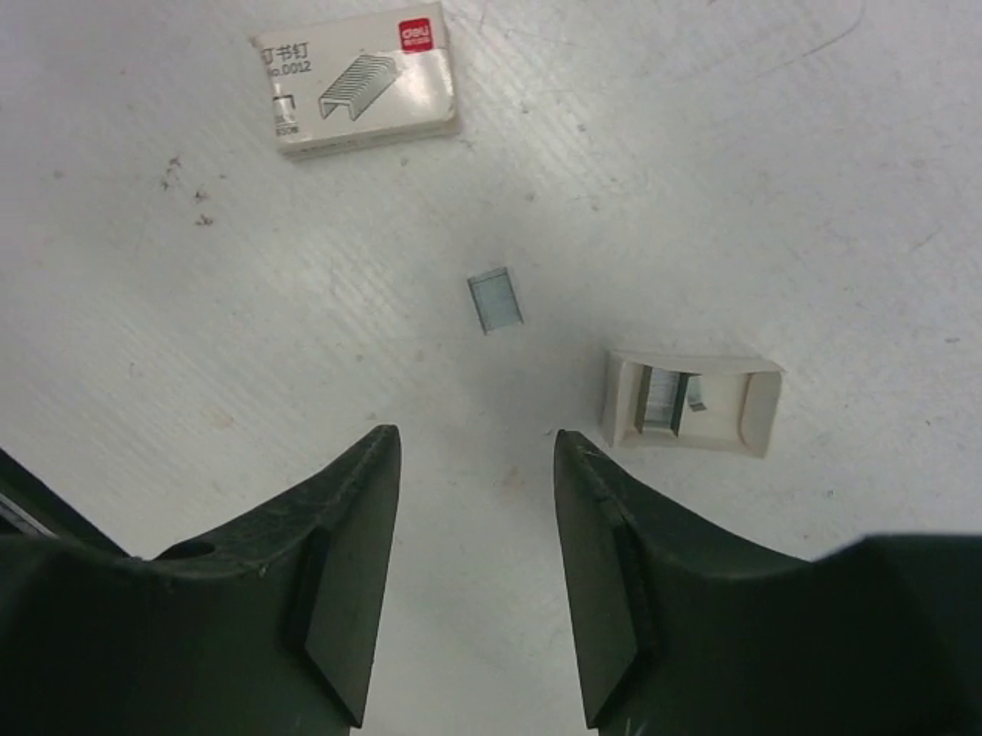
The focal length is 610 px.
1. How deep is the printed staple box sleeve relative to the fingertips, in the gripper's pointing direction in millimeters?
79 millimeters.
2. Looking at the image, how far left or right of the fingertips is the printed staple box sleeve in millimeters?
32 millimeters left.
